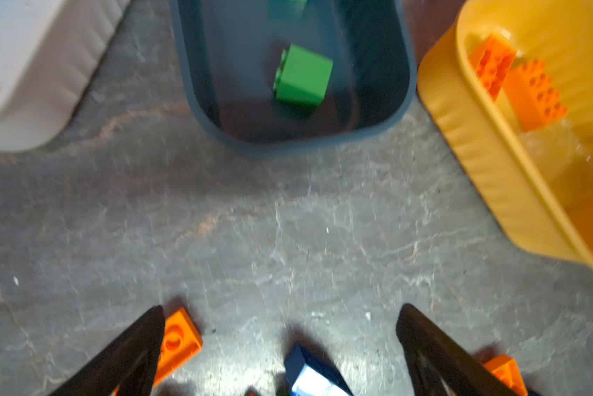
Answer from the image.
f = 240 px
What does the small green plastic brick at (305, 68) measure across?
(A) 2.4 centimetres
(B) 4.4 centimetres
B

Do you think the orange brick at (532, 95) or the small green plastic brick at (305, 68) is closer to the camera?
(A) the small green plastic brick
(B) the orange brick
A

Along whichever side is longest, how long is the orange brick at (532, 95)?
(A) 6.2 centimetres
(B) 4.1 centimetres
A

